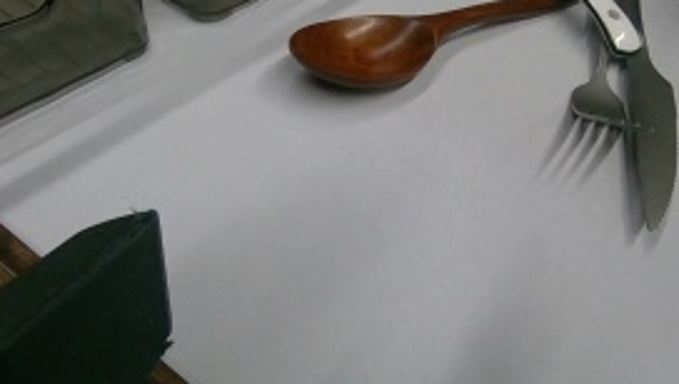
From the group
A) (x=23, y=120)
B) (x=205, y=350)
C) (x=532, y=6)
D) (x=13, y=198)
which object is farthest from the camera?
(x=532, y=6)

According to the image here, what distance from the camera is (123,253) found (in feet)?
0.24

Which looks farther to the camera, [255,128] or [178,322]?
[255,128]

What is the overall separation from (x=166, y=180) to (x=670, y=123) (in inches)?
7.68

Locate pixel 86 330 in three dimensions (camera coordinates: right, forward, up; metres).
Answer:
(-0.030, 0.067, -0.017)

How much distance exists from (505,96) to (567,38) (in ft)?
0.20

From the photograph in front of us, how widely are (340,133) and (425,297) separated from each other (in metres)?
0.07

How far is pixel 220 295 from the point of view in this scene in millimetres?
155

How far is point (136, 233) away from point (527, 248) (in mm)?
132

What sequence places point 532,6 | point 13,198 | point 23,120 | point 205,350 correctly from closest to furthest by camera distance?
1. point 205,350
2. point 13,198
3. point 23,120
4. point 532,6

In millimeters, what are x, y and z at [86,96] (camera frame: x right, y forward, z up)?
(-90, 201, 34)

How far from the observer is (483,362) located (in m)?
0.15

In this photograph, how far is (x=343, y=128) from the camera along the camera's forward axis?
0.20m

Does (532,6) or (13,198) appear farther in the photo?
(532,6)

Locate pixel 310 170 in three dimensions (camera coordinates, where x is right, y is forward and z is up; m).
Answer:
(-0.009, 0.187, 0.007)

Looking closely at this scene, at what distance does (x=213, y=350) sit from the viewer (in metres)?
0.14

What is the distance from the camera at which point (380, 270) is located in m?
0.16

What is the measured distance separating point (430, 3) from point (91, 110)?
0.527 feet

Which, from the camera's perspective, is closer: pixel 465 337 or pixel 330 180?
pixel 465 337

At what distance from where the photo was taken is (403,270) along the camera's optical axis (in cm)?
16.4

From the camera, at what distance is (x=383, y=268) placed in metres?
0.16

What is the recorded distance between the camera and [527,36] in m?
0.25

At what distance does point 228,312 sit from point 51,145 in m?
0.09
